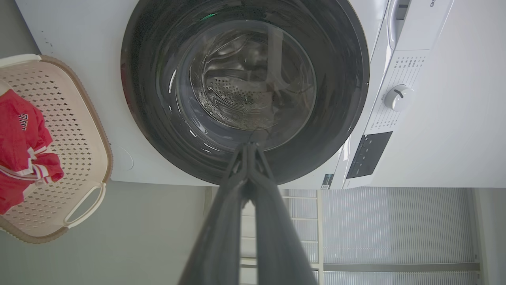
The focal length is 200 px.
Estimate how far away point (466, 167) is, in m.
0.59
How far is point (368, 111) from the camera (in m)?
0.45
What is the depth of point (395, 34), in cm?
35.3
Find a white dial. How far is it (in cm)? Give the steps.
Location: (399, 96)
Opposite edges: (392, 109), (406, 86)
Size in the image = √((406 - 392)² + (109 - 86)²) = 27 px
Actual size ≈ 5.6 cm
Depth = focal length · actual size / size in the image = 200 · 5.6 / 27 = 41.5 cm
